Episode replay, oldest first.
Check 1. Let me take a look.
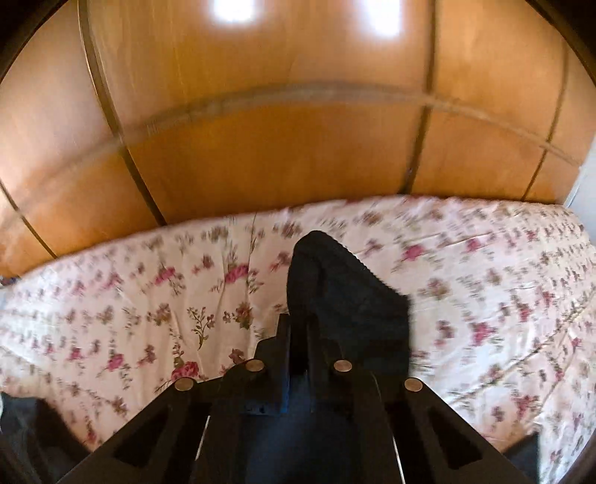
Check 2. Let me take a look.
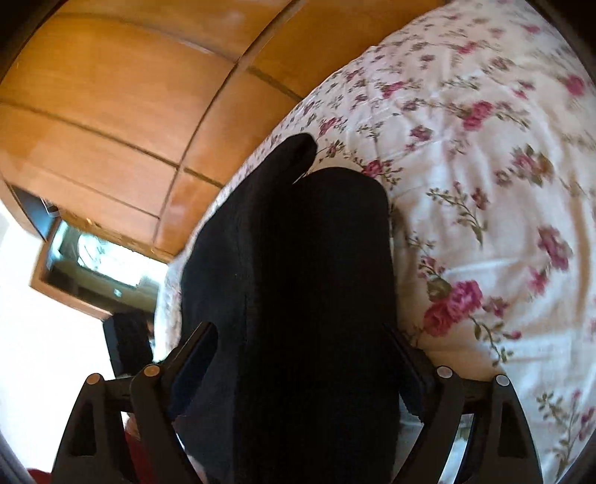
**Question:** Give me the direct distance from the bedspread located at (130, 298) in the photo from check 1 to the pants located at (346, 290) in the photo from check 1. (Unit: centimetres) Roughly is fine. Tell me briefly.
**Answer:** About 26 centimetres apart.

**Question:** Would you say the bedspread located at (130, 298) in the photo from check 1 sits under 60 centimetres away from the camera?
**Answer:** yes

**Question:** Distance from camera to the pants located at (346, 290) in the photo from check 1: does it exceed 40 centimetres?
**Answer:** no

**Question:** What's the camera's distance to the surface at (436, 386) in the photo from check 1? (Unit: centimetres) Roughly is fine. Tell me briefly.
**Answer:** I'd say 15 centimetres.

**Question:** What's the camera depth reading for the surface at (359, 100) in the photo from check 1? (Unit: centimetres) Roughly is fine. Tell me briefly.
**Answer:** It's 22 centimetres away.

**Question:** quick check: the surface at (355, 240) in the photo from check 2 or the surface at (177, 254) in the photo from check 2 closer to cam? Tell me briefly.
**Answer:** It looks like the surface at (355, 240) in the photo from check 2 is nearer.

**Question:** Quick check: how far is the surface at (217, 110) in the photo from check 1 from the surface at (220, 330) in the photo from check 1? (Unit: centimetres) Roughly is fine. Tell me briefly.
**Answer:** approx 24 centimetres

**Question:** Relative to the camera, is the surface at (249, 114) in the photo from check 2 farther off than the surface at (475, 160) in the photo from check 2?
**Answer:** yes

